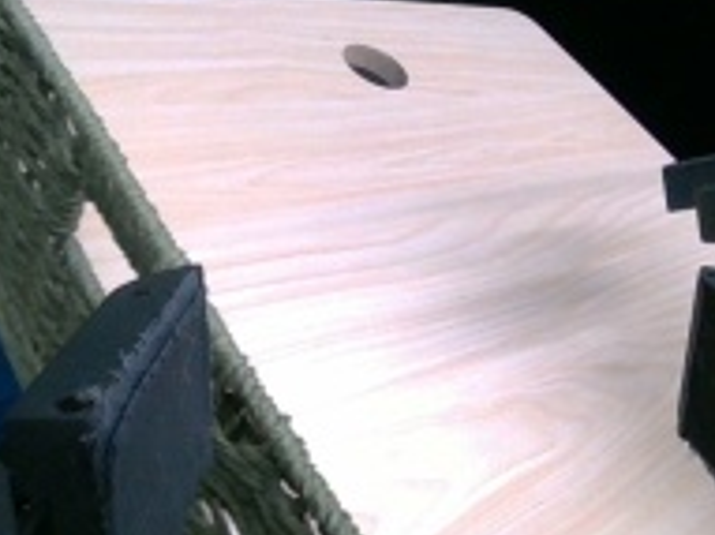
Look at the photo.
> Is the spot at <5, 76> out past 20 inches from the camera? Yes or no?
No
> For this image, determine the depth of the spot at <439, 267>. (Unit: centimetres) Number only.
44.5
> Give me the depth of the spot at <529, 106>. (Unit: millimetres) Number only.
626
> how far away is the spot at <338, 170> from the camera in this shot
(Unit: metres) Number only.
0.468
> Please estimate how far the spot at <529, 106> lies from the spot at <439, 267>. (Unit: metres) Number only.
0.236
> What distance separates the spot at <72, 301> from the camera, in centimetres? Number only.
25.6
